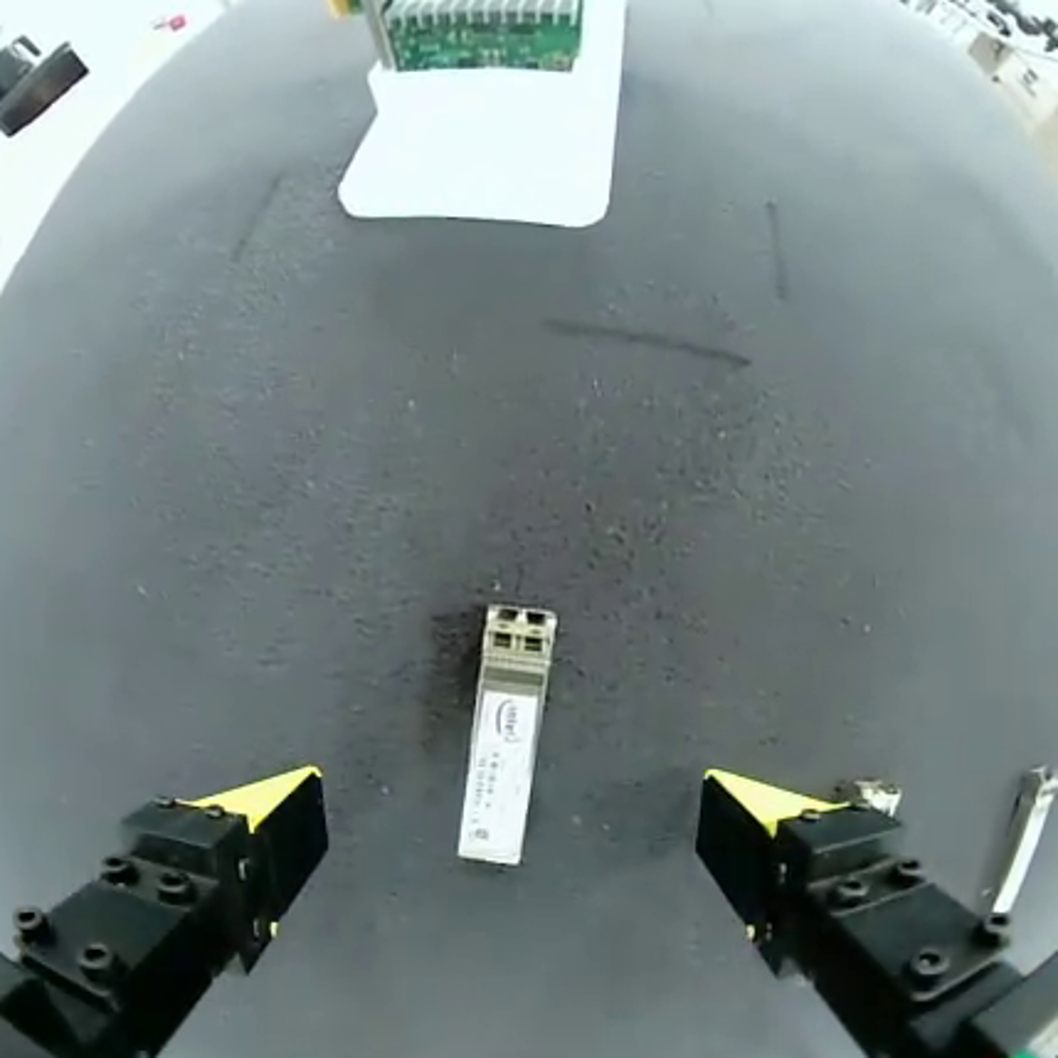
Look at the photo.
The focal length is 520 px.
Is the optical module small enough across to fit a 1 inch opening? Yes or no?
yes
